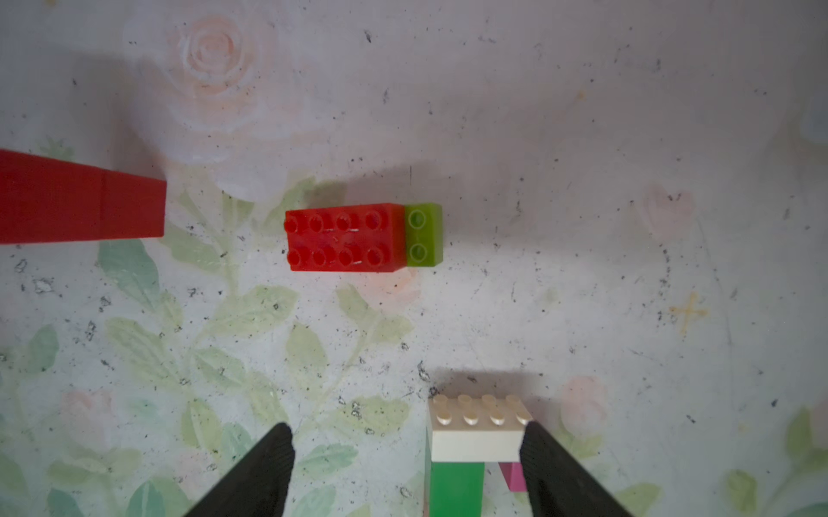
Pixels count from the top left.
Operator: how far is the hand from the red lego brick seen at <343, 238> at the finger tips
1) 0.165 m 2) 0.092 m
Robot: 2) 0.092 m
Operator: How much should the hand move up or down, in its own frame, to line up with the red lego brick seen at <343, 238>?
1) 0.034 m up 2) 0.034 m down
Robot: 1) 0.034 m up
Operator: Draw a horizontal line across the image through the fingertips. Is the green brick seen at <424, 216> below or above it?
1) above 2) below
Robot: 1) above
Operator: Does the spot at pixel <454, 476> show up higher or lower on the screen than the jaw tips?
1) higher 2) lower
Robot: 2) lower
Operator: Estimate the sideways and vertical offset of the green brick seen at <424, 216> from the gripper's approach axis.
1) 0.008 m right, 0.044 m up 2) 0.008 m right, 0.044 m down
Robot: 1) 0.008 m right, 0.044 m up
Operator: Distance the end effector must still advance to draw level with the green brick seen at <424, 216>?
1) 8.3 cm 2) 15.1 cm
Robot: 1) 8.3 cm
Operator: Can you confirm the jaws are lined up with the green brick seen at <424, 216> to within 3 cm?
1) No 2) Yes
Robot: 1) No
